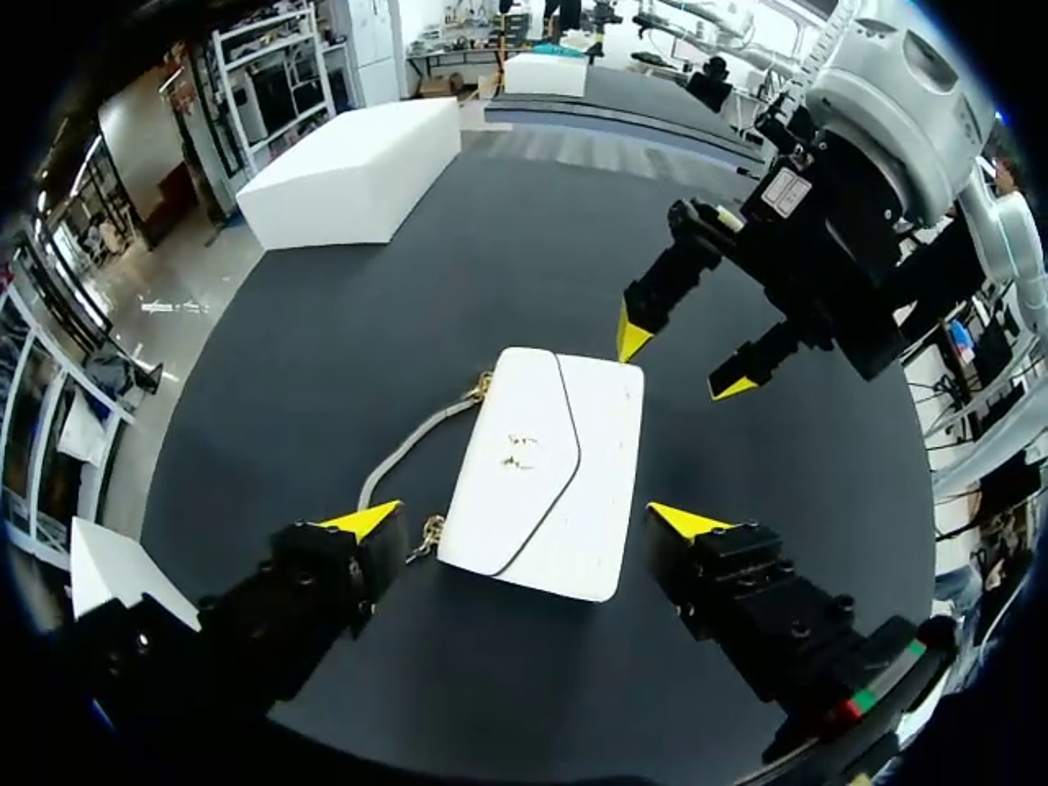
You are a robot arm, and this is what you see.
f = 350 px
Input: How broad is the bag? Use millimetres.
Output: Edge to edge, the bag spans 132 millimeters.
